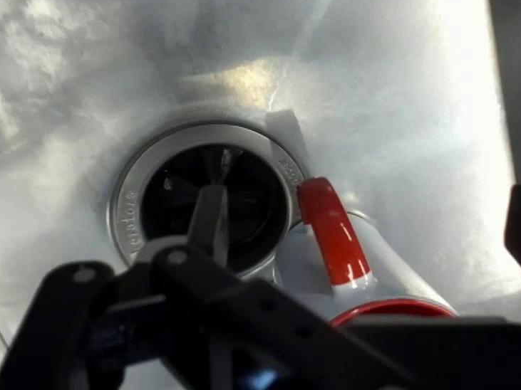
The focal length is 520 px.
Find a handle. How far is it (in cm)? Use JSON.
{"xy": [326, 218], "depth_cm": 22.8}
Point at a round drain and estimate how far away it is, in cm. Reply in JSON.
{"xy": [208, 154], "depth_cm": 29.5}
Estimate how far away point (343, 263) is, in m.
0.215
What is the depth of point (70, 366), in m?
0.084
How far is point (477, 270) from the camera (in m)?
0.341
